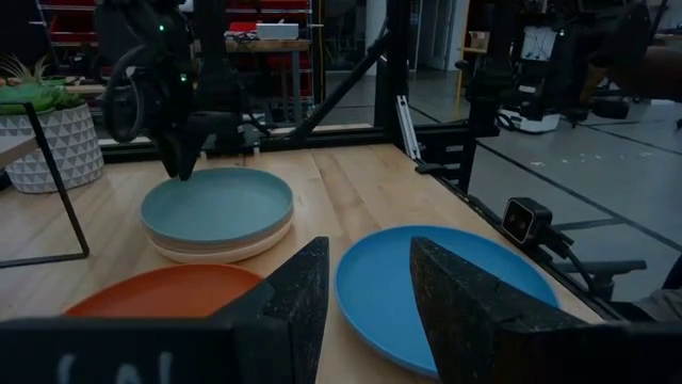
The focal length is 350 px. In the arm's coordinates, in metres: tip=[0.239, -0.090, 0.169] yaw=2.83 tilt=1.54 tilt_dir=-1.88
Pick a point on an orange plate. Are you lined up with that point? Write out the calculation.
Orange plate: pixel (183, 291)
Spot straight below the gripper: below the image
Error right in the image ≈ -0.162 m
Error up in the image ≈ 0.180 m
Image right, in the arm's axes = (cos(yaw), sin(yaw)) = (cos(2.83), sin(2.83)) = (-0.952, 0.307)
Image up, in the arm's axes = (-sin(yaw), cos(yaw)) = (-0.307, -0.952)
Move = error right · image right + error up · image up = -0.162 · (-0.952, 0.307) + 0.180 · (-0.307, -0.952) = (0.099, -0.221) m
Target = tip + move = (0.239, -0.090) + (0.099, -0.221) = (0.338, -0.311) m
Length of the move = √(0.099² + (-0.221)²) = 0.242 m
Lined up (within 0.02 m)? 0.242 ≥ 0.02, so no
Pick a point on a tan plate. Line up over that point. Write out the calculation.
Tan plate: pixel (230, 255)
Spot straight below the gripper: below the image
Error right in the image ≈ -0.133 m
Error up in the image ≈ 0.238 m
Image right, in the arm's axes = (cos(yaw), sin(yaw)) = (cos(2.83), sin(2.83)) = (-0.952, 0.307)
Image up, in the arm's axes = (-sin(yaw), cos(yaw)) = (-0.307, -0.952)
Move = error right · image right + error up · image up = -0.133 · (-0.952, 0.307) + 0.238 · (-0.307, -0.952) = (0.054, -0.267) m
Target = tip + move = (0.239, -0.090) + (0.054, -0.267) = (0.293, -0.357) m
Length of the move = √(0.054² + (-0.267)²) = 0.272 m
Lined up before the move (within 0.02 m)? 0.272 ≥ 0.02, so no
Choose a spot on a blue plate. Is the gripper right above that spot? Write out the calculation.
Blue plate: pixel (221, 207)
Spot straight below the gripper: below the image
Error right in the image ≈ -0.174 m
Error up in the image ≈ 0.336 m
Image right, in the arm's axes = (cos(yaw), sin(yaw)) = (cos(2.83), sin(2.83)) = (-0.952, 0.307)
Image up, in the arm's axes = (-sin(yaw), cos(yaw)) = (-0.307, -0.952)
Move = error right · image right + error up · image up = -0.174 · (-0.952, 0.307) + 0.336 · (-0.307, -0.952) = (0.062, -0.373) m
Target = tip + move = (0.239, -0.090) + (0.062, -0.373) = (0.301, -0.463) m
Length of the move = √(0.062² + (-0.373)²) = 0.378 m
Lined up (within 0.02 m)? 0.378 ≥ 0.02, so no
